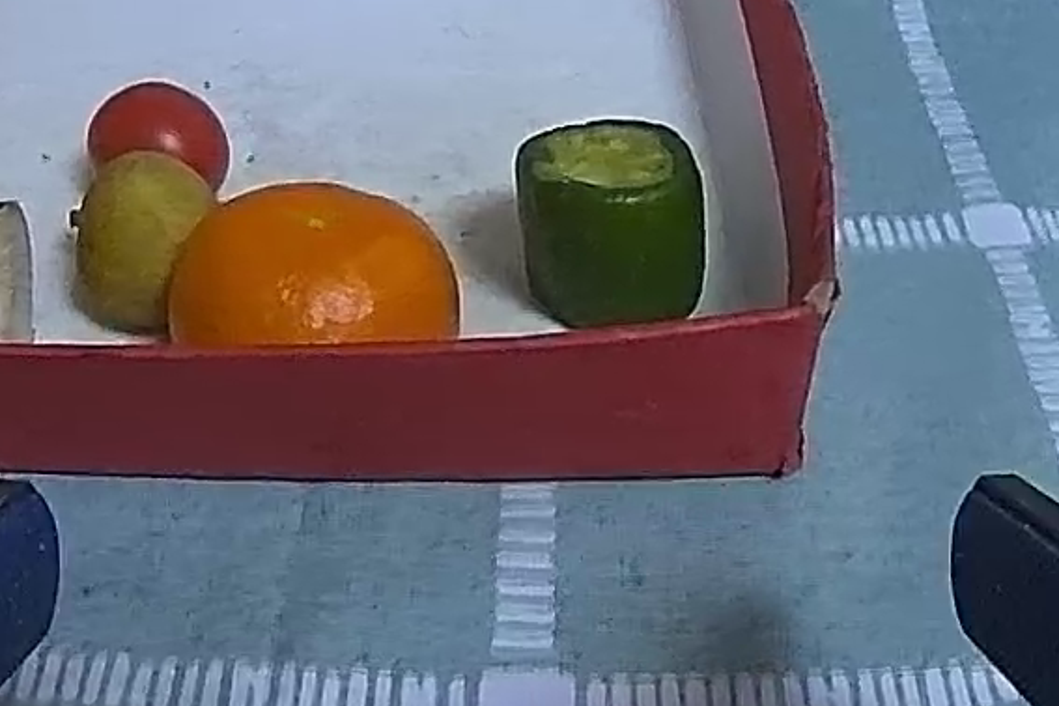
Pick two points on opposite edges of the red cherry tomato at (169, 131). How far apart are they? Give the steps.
True size ≈ 2.6 cm
Edge pixels: (94, 116), (228, 143)
Apparent size = √((228 − 94)² + (143 − 116)²) = 137 px
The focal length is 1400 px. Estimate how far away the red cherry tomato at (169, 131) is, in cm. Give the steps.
Depth = focal length × true size ÷ apparent size = 1400 × 2.6 ÷ 137 = 26.6 cm
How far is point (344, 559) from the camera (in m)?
0.197
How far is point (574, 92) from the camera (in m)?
0.294
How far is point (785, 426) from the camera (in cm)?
20.3
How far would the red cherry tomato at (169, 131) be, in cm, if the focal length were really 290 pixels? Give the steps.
Depth = focal length × true size ÷ apparent size = 290 × 2.6 ÷ 137 = 5.5 cm
